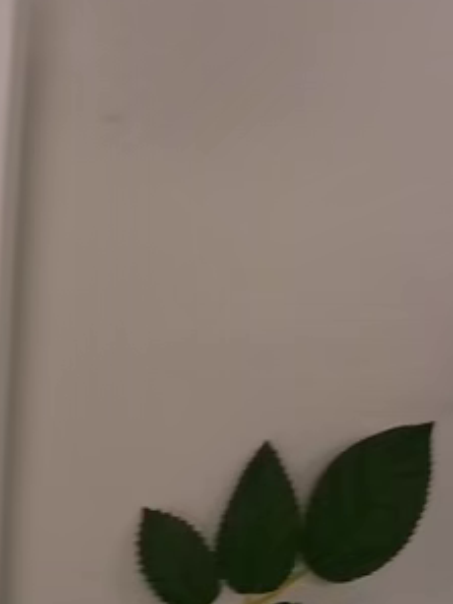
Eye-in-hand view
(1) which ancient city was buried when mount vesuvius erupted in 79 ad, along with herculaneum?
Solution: pompeii
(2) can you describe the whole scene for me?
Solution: three dark green leaves with jagged edges sit near the bottom of the view, with a bit of thin yellowish stem showing. behind them is a plain, greyish-beige surface with a small faint mark, and a pale vertical edge runs down the left side.
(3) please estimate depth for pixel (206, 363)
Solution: Roughly 301 millimetres from the viewpoint.
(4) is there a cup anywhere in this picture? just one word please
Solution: no
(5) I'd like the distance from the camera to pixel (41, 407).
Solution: The depth is 284 millimetres.
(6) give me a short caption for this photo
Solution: dark green leaves against a pale surface
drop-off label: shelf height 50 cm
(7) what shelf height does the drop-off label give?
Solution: 50 cm
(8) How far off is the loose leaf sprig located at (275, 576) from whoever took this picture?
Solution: Roughly 305 millimetres.
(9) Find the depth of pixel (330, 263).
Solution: It's about 313 millimetres away.
